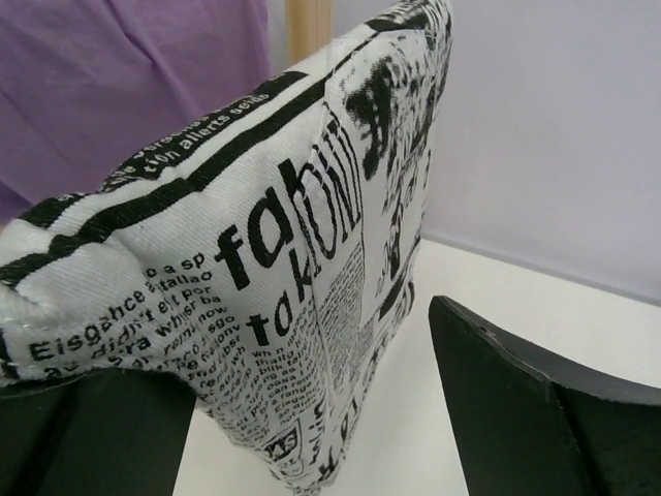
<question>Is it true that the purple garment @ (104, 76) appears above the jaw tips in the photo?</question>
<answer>yes</answer>
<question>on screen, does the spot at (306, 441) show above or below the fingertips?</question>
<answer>below</answer>
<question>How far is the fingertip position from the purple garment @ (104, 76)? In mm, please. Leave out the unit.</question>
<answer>232</answer>
